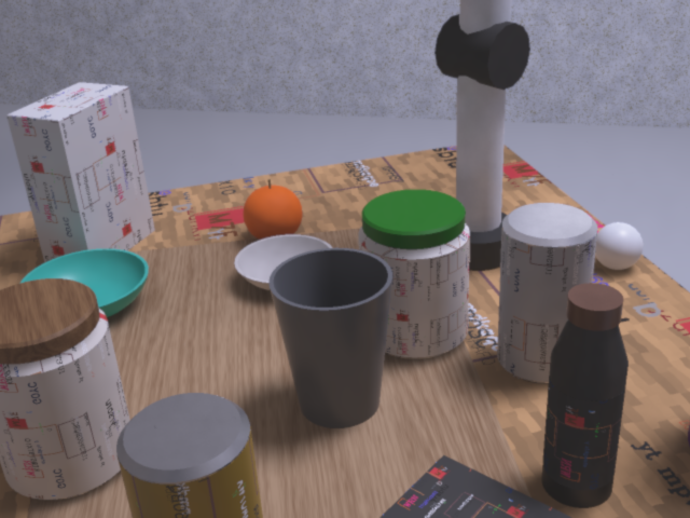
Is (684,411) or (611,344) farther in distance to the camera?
(684,411)

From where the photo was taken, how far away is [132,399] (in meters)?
0.637

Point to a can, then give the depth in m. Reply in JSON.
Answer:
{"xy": [540, 282], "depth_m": 0.582}

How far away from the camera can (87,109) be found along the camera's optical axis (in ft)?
2.526

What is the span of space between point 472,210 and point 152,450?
0.440 metres

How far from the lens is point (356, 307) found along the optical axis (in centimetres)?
53.5

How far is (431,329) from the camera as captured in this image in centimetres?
64.3

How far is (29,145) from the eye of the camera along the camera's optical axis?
76.5 centimetres

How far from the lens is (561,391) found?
486 millimetres

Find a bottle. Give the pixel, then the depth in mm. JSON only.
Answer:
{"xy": [585, 398], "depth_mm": 478}

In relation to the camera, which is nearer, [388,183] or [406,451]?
[406,451]

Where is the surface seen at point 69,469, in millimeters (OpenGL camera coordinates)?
(-175, -134, -532)

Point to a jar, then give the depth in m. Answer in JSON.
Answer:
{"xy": [47, 386], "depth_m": 0.501}

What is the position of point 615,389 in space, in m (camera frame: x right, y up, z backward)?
(0.153, -0.074, -0.476)

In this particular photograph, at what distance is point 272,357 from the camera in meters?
0.675

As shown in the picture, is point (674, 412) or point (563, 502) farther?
point (674, 412)

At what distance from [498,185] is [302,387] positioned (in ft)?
0.945

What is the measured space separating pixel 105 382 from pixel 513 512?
264 mm

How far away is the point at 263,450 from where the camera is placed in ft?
1.898

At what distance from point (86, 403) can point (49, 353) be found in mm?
44
